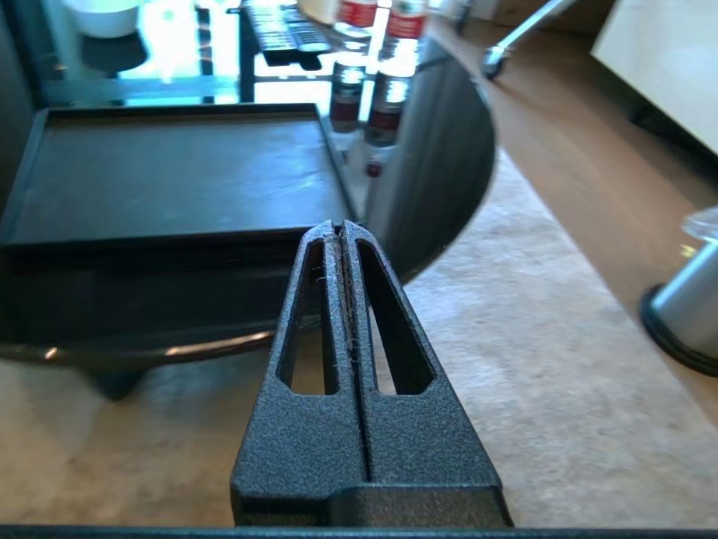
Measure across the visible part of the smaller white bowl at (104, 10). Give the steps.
Actual span ≈ 10.0 cm
Endpoints: (70, 10), (138, 10)
Span in pixels = 138 - 70 = 68 px
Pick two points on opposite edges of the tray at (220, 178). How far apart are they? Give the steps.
Actual span ≈ 34.9 cm
Endpoints: (14, 180), (341, 178)
Span in pixels = √((341 - 14)² + (180 - 178)²) = 327 px
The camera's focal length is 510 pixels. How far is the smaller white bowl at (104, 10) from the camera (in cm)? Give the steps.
Distance = focal length · actual span / span in pixels = 510 · 10.0 / 68 = 75.0 cm
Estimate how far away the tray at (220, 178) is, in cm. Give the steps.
Distance = focal length · actual span / span in pixels = 510 · 34.9 / 327 = 54.4 cm
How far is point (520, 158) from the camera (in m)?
1.413
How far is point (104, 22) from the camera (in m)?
0.794
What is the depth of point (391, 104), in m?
0.724
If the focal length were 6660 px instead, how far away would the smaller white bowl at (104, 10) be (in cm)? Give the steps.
Distance = focal length · actual span / span in pixels = 6660 · 10.0 / 68 = 979.4 cm
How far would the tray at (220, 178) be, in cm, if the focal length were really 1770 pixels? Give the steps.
Distance = focal length · actual span / span in pixels = 1770 · 34.9 / 327 = 188.9 cm
